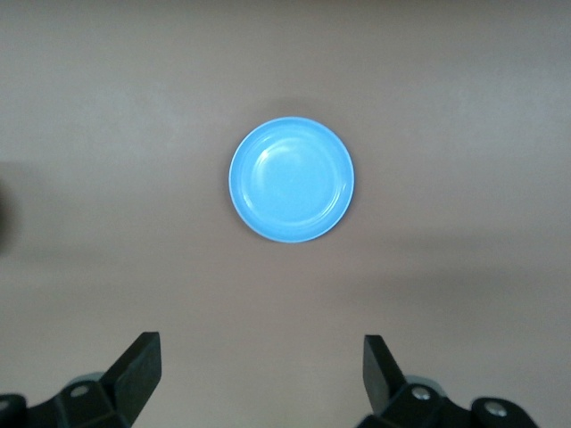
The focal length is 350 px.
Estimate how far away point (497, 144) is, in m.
0.562
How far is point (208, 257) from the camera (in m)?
0.597
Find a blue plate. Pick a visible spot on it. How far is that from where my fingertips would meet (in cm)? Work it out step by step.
Where the fingertips would meet: pixel (265, 341), depth ~ 16.4 cm
Blue plate: pixel (292, 176), depth ~ 57.0 cm
Forward = object depth - fingertip depth = 57.0 - 16.4 = 40.6 cm
Right of the fingertips ~ 1.8 cm
Down from the fingertips ~ -12.4 cm
Total distance = sqrt(forward**2 + right**2 + down**2) = sqrt(40.6**2 + 1.8**2 + (-12.4)**2) = 42.5 cm
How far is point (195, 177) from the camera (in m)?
0.580
